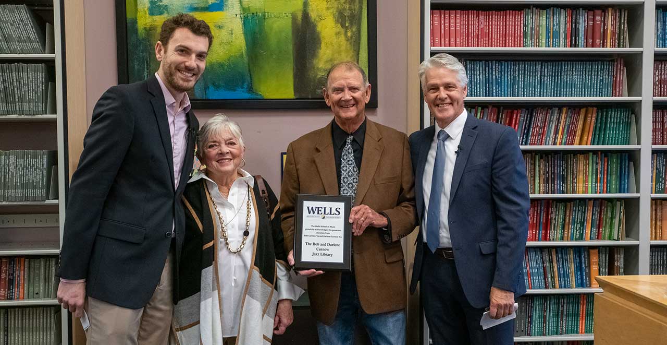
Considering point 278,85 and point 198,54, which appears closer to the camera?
point 198,54

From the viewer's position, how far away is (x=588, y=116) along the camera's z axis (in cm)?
317

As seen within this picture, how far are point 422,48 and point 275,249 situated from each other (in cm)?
151

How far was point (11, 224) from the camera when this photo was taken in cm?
311

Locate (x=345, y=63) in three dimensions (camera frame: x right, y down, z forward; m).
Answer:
(0.06, -0.53, 2.39)

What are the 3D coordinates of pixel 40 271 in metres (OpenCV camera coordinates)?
(-1.77, 0.60, 2.97)

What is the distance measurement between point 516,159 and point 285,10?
5.79ft

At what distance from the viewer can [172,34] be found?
82.2 inches

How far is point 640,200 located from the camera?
3086mm

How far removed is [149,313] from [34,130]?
1770 mm

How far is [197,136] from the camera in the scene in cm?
225

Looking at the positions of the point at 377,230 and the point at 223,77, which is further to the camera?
the point at 223,77

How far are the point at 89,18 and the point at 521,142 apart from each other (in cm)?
284

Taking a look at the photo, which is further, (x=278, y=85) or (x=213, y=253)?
(x=278, y=85)

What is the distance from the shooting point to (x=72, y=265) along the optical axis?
6.27 ft

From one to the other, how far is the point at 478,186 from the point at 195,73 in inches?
52.0

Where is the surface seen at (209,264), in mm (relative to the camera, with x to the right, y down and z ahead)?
(-534, 394, 2115)

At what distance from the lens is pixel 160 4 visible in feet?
10.1

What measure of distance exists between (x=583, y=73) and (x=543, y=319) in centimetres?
160

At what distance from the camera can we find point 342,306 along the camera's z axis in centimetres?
238

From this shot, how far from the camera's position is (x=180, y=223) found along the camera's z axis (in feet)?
6.82
